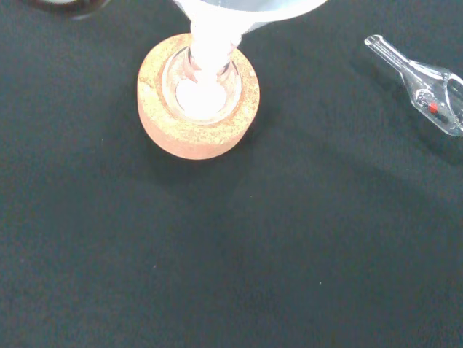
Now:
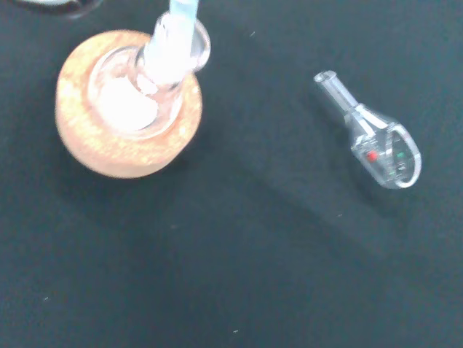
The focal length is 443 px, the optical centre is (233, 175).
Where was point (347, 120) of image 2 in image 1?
[403, 76]
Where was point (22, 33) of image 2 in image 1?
[102, 51]
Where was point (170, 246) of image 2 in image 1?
[250, 213]
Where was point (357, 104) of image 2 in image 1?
[409, 60]
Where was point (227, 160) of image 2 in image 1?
[290, 132]
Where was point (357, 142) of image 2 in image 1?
[417, 96]
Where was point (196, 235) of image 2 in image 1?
[271, 202]
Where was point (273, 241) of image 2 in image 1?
[343, 200]
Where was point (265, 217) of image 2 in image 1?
[332, 178]
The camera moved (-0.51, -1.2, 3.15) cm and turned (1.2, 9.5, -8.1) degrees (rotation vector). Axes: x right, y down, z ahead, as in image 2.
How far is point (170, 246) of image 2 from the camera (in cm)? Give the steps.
Match in image 1: (250, 213)
Lens distortion: small
With the camera's turn undone = (250, 213) rotated by (-1.2, -9.5, 8.1) degrees = (170, 220)
Parallax in y = 220 - 246 = -26 px
Pixels from centre = 220 - 175 = 45 px
Depth = (focal length × move down - pixels from centre × move ahead) / parallax = (443 × (-1.2) - 45 × 3.15) / (-26) = (-531.6 - 141.75) / (-26) = -673.35 / (-26) = 25.9 cm
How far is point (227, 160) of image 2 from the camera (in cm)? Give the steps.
Match in image 1: (290, 132)
Lens distortion: small
With the camera's turn undone = (290, 132) rotated by (-1.2, -9.5, 8.1) degrees = (221, 145)
Parallax in y = 145 - 160 = -15 px
Pixels from centre = 145 - 175 = -30 px
Depth = (focal length × move down - pixels from centre × move ahead) / parallax = (443 × (-1.2) - (-30) × 3.15) / (-15) = (-531.6 - (-94.5)) / (-15) = -437.1 / (-15) = 29.1 cm
